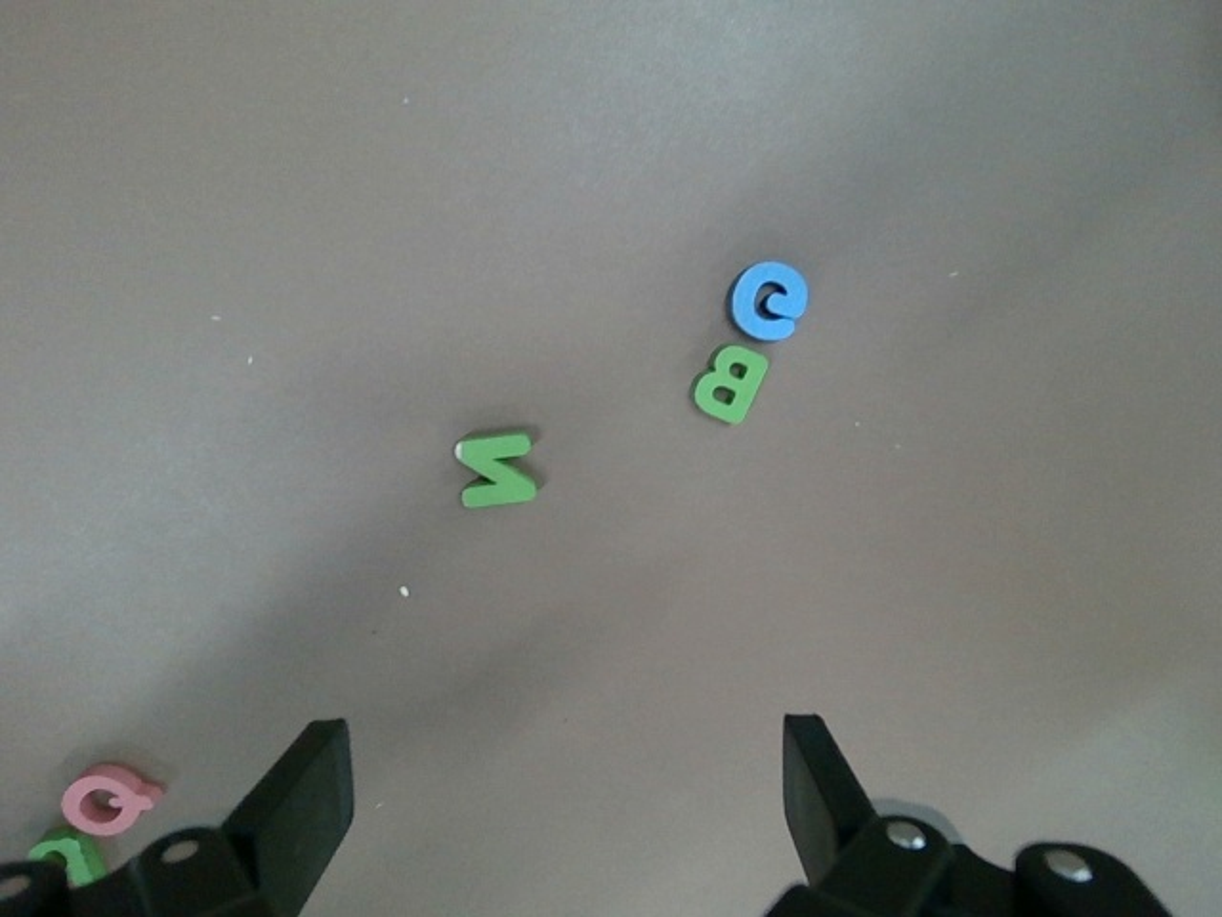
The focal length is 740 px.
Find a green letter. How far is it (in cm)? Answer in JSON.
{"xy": [722, 392], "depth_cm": 31.8}
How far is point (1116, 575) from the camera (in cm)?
36.5
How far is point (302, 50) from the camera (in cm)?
26.9
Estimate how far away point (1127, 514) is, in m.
0.356
